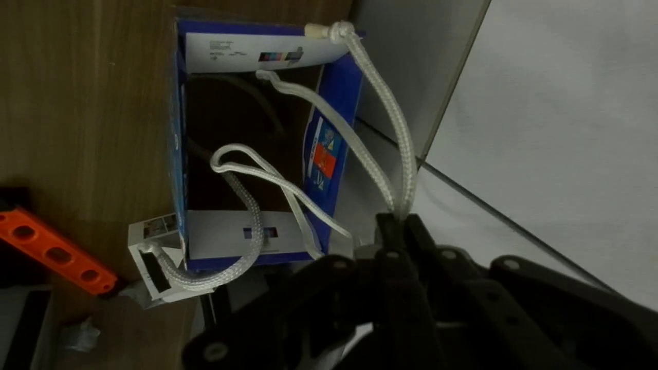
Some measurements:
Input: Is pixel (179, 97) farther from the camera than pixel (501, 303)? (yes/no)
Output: yes
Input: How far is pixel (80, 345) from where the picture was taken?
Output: 61.8 centimetres
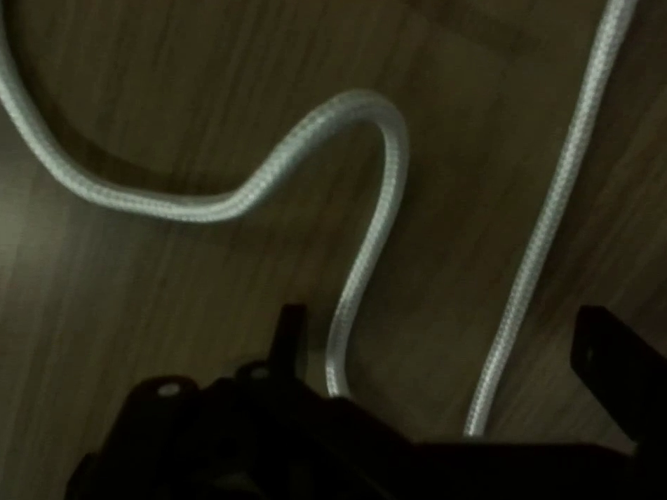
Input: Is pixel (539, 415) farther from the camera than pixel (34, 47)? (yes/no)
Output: yes
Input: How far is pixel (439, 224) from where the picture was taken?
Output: 15.0 centimetres
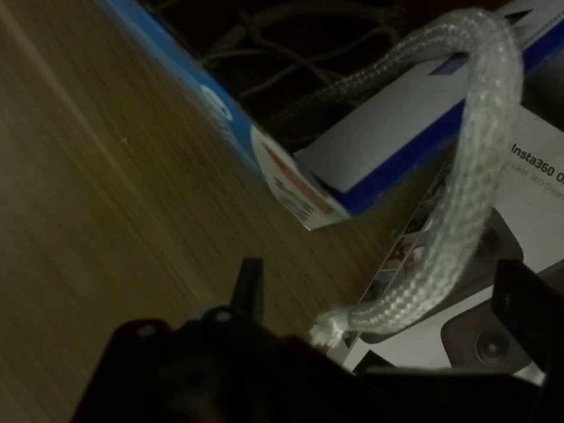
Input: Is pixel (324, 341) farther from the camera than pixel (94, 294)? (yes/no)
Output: no
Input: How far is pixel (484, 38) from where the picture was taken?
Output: 12.0 centimetres
